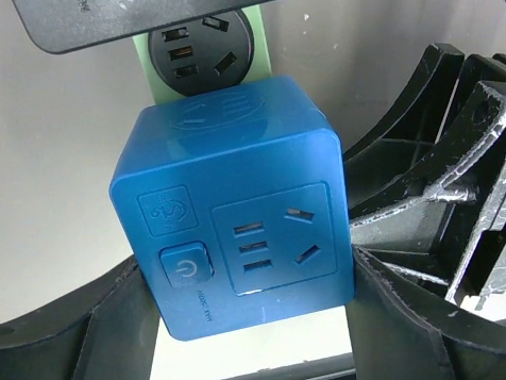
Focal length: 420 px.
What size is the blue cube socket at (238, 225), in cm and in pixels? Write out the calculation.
Actual size ≈ 7.8 cm
Edges: (207, 93), (261, 322)
Size in the image = sqrt((261 - 207)^2 + (322 - 93)^2) = 235 px
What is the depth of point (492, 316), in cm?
34.2
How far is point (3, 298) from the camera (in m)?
0.213
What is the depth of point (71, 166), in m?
0.196
